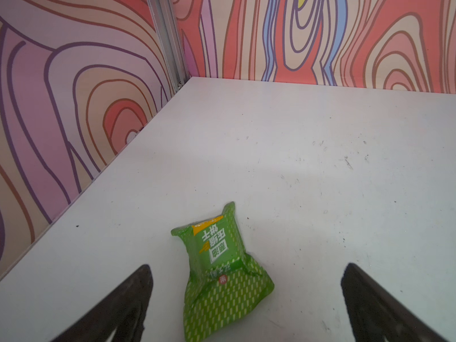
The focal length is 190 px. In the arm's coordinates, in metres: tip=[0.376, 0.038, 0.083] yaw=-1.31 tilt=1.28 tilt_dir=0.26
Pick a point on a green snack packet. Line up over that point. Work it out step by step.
Green snack packet: at (230, 283)
Going straight down, the gripper lands at: (246, 312)
Gap right in the picture ≈ -0.012 m
Gap up in the picture ≈ 0.018 m
Picture right, in the arm's axes = (cos(yaw), sin(yaw)) = (cos(-1.31), sin(-1.31)) = (0.258, -0.966)
Picture up, in the arm's axes = (-sin(yaw), cos(yaw)) = (0.966, 0.258)
Move = gap right · picture right + gap up · picture up = -0.012 · (0.258, -0.966) + 0.018 · (0.966, 0.258) = (0.014, 0.016) m
New position = tip + move = (0.376, 0.038) + (0.014, 0.016) = (0.390, 0.054) m
Length of the move = √(0.014² + 0.016²) = 0.021 m
Lined up to begin with (within 0.02 m)? 0.021 ≥ 0.02, so no
